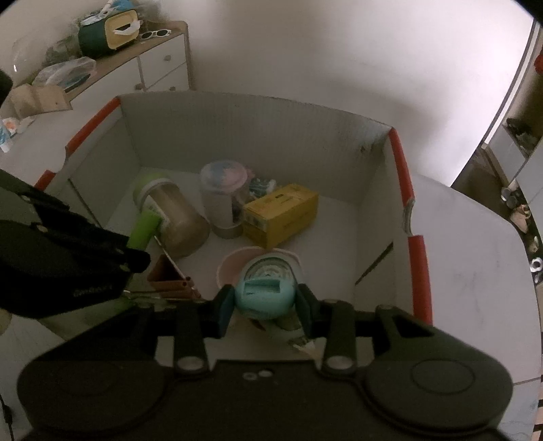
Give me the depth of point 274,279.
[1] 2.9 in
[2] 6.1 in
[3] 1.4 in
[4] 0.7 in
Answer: 2
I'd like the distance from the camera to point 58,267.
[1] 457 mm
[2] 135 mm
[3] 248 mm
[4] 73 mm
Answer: 4
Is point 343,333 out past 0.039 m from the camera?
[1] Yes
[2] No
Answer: 1
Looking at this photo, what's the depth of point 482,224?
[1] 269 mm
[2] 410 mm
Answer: 1
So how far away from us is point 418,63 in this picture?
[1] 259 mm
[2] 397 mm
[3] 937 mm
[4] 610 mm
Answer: 4
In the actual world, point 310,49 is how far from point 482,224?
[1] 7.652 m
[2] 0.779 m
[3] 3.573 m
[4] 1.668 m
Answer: 2
